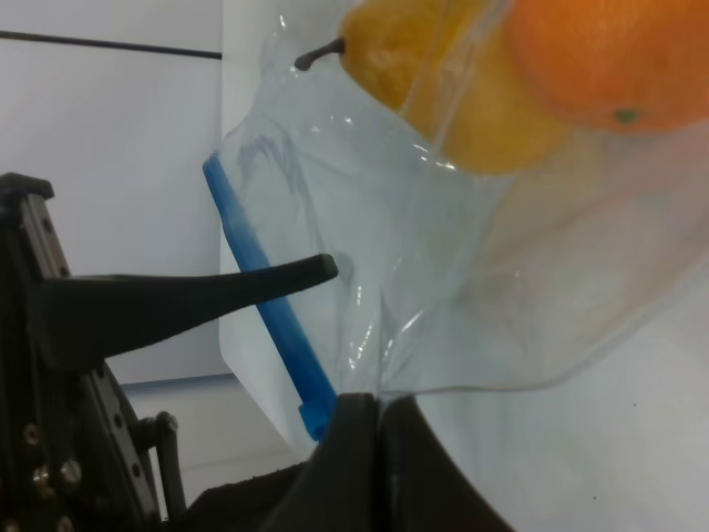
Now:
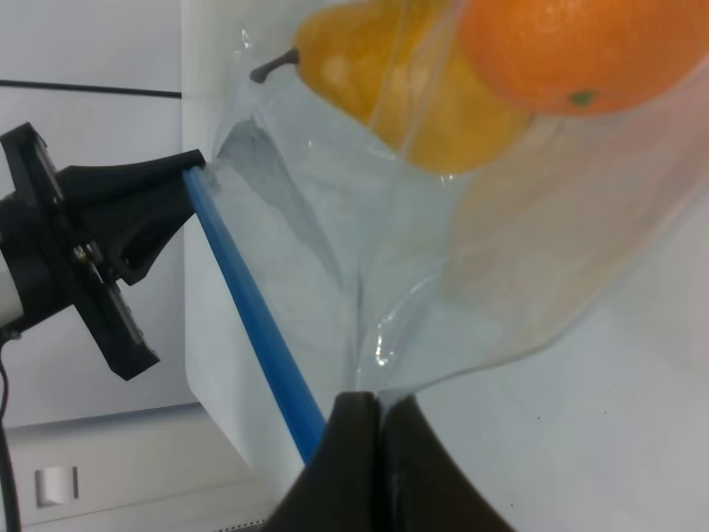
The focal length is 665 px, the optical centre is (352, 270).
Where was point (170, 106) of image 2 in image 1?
[208, 68]
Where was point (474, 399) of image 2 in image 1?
[555, 386]
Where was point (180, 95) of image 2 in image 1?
[220, 56]
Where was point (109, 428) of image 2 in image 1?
[139, 397]
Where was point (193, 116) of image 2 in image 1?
[233, 80]
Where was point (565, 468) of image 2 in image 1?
[668, 467]
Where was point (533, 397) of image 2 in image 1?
[630, 386]
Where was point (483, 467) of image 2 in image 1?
[562, 460]
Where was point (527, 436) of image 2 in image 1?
[621, 429]
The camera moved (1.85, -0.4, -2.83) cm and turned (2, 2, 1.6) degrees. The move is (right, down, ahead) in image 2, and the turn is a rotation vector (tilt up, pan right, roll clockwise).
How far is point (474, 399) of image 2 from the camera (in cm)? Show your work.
Match in image 1: (555, 386)
Lens distortion: small
With the camera's turn undone = (555, 386) rotated by (-2, -2, -1.6) degrees = (535, 403)
Parallax in x = 535 - 474 = 61 px
Pixels from centre = 535 - 352 = 183 px
Depth = (focal length * move right - pixels from centre * move ahead) / parallax = (665 * 1.85 - 183 * (-2.83)) / 61 = (1230.25 - (-517.89)) / 61 = 1748.14 / 61 = 28.7 cm
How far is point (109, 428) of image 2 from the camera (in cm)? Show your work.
Match in image 1: (139, 397)
Lens distortion: small
With the camera's turn undone = (139, 397) rotated by (-2, -2, -1.6) degrees = (115, 429)
Parallax in x = 115 - 109 = 6 px, too small to triangulate
Estimated depth ~ 92.6 cm
